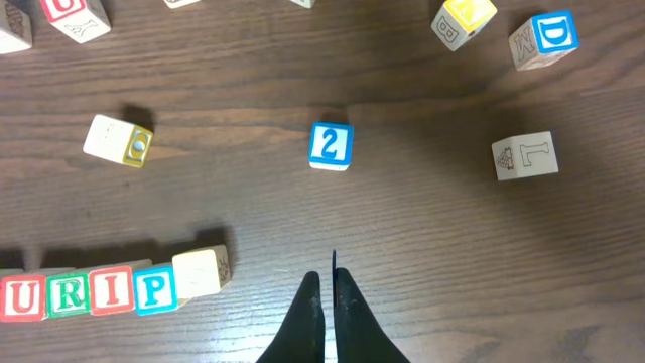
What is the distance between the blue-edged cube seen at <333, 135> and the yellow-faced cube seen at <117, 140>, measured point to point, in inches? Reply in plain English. My estimate is 6.1 inches.
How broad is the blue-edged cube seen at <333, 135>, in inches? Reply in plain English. About 1.2 inches.
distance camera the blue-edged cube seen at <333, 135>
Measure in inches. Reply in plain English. I'd say 9.2 inches.
